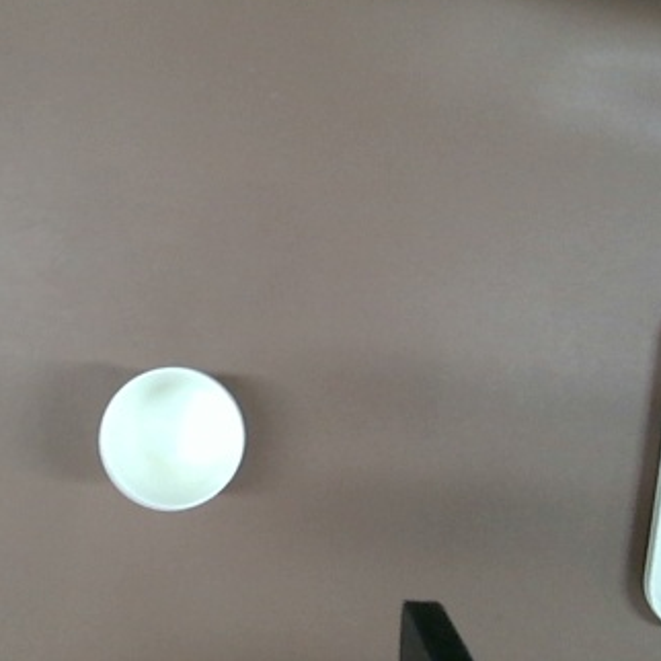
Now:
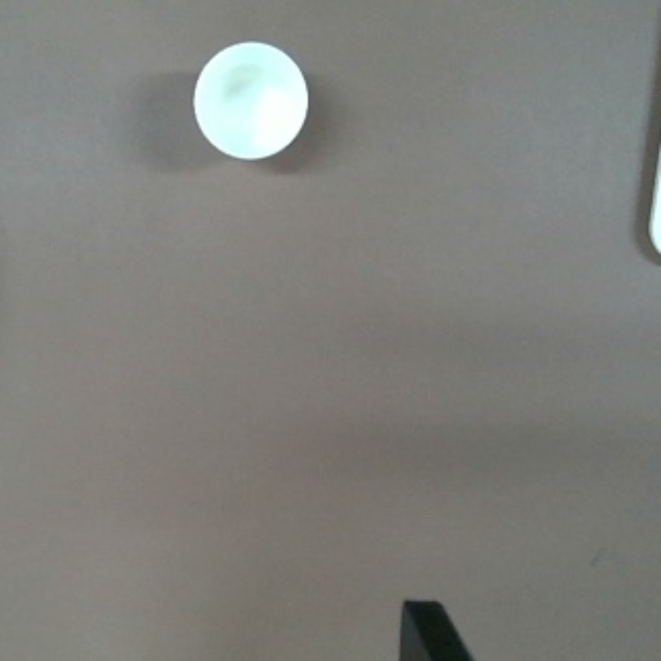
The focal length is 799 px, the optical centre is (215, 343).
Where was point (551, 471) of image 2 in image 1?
out of view
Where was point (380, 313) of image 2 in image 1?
out of view
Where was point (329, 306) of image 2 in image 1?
[259, 655]
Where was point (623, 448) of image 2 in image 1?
out of view
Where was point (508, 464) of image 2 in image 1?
out of view
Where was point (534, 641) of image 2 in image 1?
out of view
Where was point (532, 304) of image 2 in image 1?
out of view
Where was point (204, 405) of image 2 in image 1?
out of view
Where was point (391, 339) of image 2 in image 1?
out of view
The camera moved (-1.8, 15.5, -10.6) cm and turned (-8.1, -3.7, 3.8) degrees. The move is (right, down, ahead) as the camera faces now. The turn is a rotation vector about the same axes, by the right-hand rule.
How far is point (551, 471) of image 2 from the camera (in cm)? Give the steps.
Match in image 1: out of view, so can't triangulate
Depth by eye ≈ 66.1 cm
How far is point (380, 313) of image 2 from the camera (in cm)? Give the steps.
Match in image 1: out of view, so can't triangulate
Depth by eye ≈ 64.3 cm
